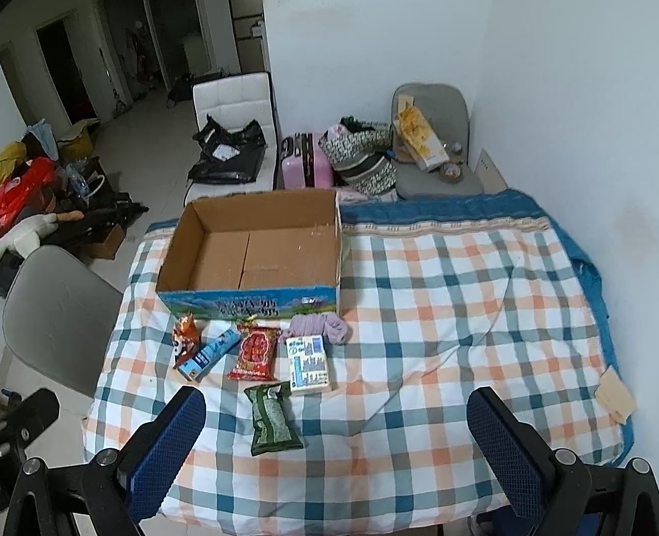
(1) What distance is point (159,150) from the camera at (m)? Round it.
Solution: Around 2.51 meters.
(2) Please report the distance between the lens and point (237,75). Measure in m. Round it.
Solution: Around 1.24 meters.
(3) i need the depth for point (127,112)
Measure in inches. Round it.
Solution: Around 134 inches.
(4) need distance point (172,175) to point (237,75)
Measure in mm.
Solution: Around 1259 millimeters.
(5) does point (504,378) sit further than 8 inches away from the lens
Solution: Yes.
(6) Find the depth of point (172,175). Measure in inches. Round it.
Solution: Around 86 inches.
